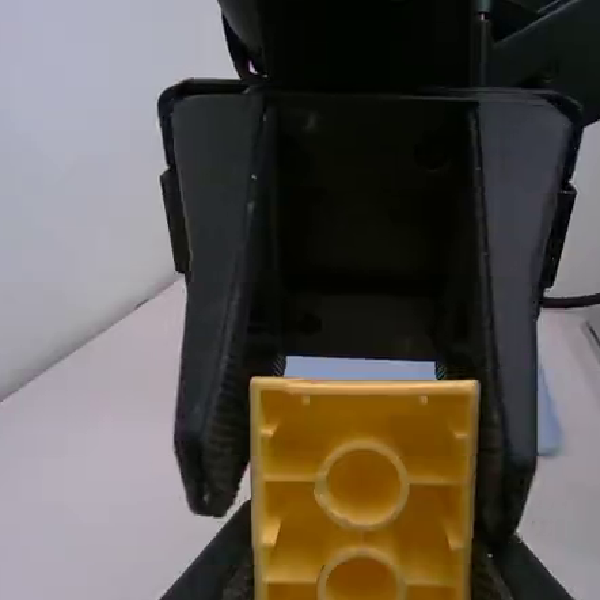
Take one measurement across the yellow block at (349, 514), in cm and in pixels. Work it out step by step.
Physical size ≈ 2.9 cm
Opposite edges: (253, 514), (473, 514)
Size in the image = 473 - 253 = 220 px
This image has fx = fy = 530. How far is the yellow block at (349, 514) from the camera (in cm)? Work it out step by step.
Depth = focal length × physical size / size in the image = 530 × 2.9 / 220 = 7.0 cm
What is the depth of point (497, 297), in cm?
7.8
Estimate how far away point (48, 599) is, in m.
0.347
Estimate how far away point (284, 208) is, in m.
0.126
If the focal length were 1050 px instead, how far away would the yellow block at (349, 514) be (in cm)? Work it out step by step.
Depth = focal length × physical size / size in the image = 1050 × 2.9 / 220 = 13.8 cm
